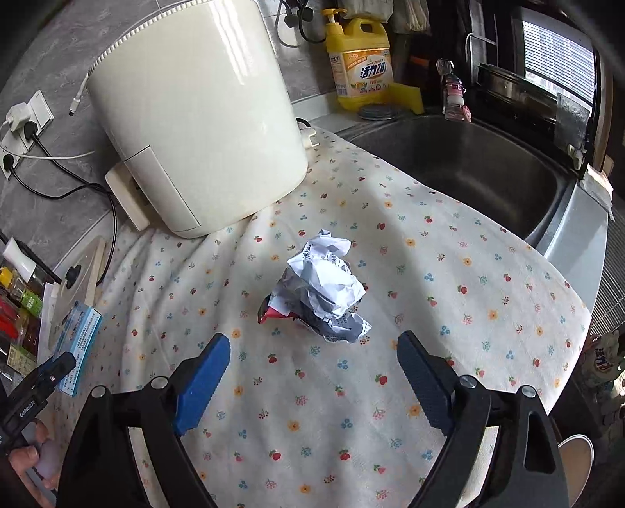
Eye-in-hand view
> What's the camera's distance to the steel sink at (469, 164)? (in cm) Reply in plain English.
Along the camera's viewing axis, the steel sink at (469, 164) is 39.6 cm out.
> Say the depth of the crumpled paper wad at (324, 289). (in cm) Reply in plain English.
Seen from the camera, the crumpled paper wad at (324, 289) lies at a depth of 13.3 cm.
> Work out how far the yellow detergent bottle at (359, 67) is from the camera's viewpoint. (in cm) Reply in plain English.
Measured from the camera, the yellow detergent bottle at (359, 67) is 34.3 cm away.
